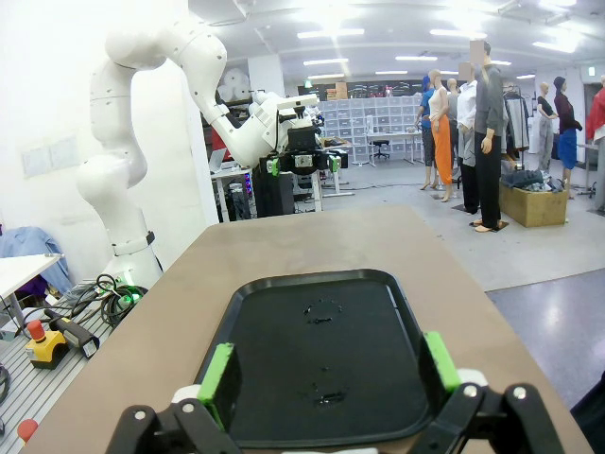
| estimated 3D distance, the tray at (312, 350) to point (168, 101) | 5.6 feet |
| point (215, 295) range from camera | 1.9 feet |
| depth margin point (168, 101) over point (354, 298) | 3.9 feet |
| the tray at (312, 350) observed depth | 1.3 feet |
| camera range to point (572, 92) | 14.8 feet |
